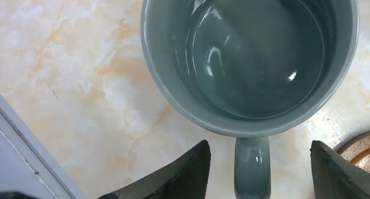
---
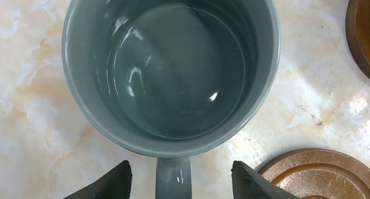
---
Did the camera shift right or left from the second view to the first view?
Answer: Left.
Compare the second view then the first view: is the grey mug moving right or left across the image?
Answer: Right.
